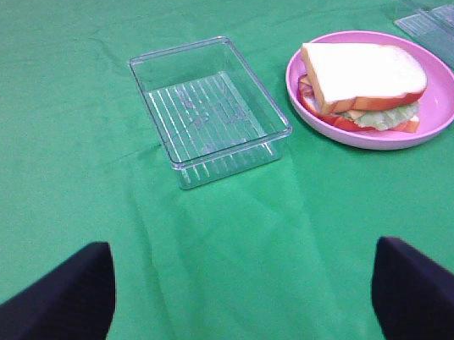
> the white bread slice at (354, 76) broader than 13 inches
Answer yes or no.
No.
